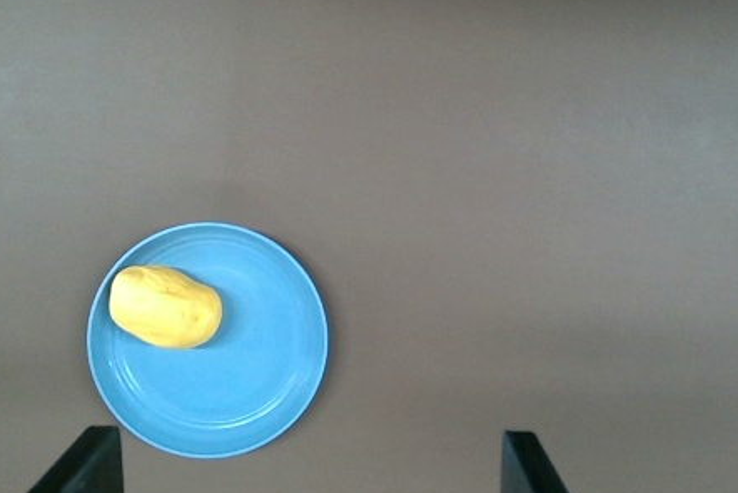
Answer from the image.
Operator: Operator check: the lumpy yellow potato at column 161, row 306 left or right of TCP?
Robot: Should be left.
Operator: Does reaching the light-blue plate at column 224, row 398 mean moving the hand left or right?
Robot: Left!
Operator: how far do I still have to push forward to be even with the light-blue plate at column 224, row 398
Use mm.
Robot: 375 mm ahead.
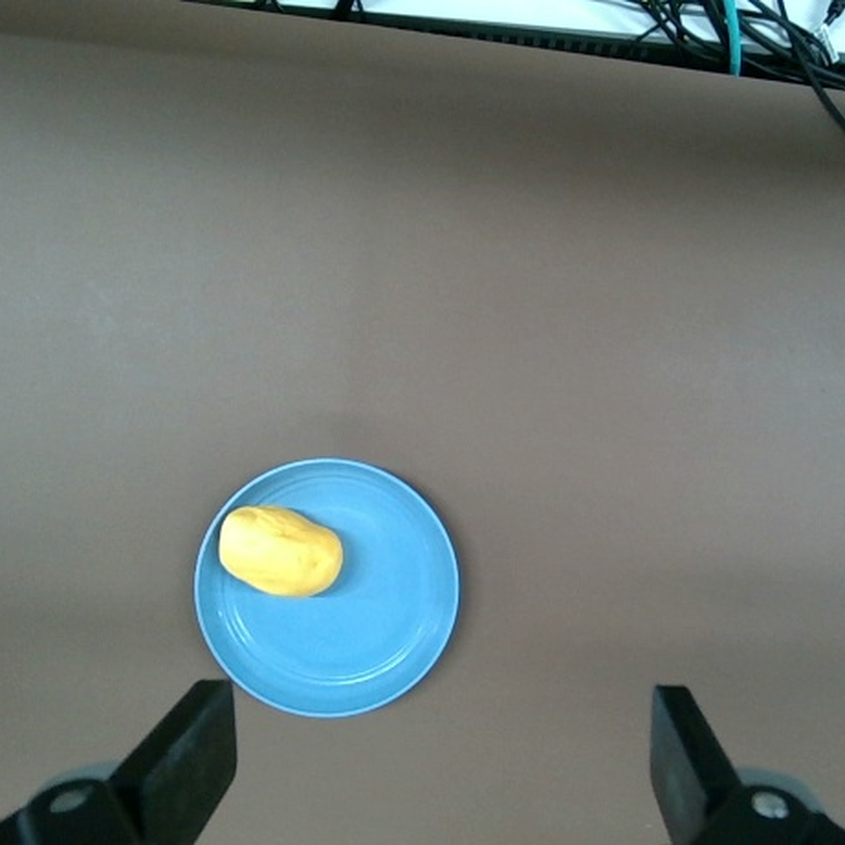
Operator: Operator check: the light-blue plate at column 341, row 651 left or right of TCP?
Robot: Should be left.
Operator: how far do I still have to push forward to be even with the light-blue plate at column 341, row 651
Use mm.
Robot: 375 mm ahead.
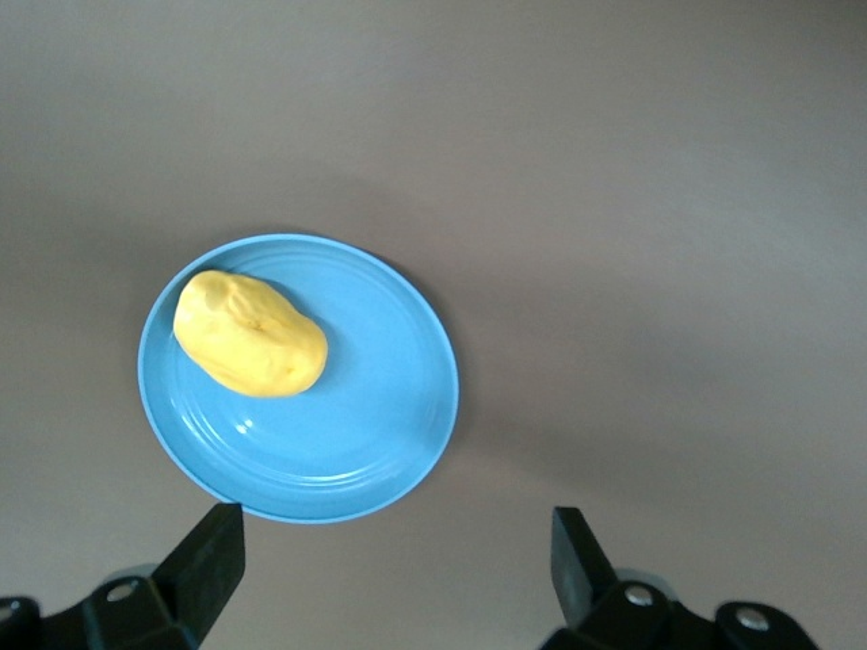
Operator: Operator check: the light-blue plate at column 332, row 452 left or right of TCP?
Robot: Should be left.
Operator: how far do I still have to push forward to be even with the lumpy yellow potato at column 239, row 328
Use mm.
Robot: 125 mm ahead.
